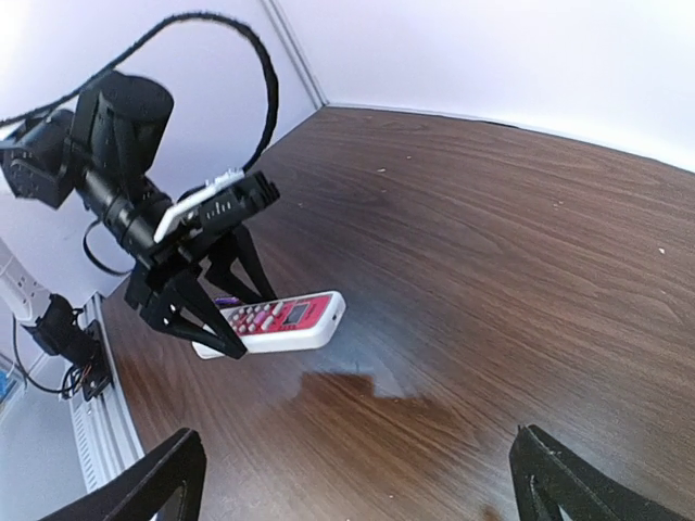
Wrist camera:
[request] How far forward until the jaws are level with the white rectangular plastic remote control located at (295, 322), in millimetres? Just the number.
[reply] 151
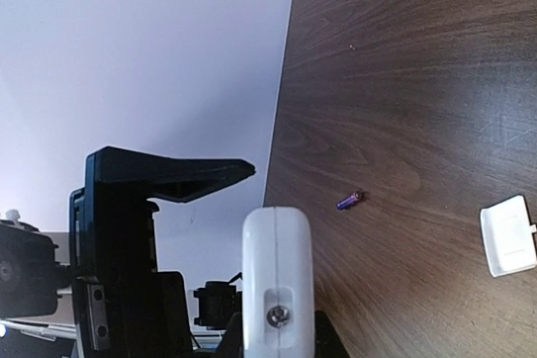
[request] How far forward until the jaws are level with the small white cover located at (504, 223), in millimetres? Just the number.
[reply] 89
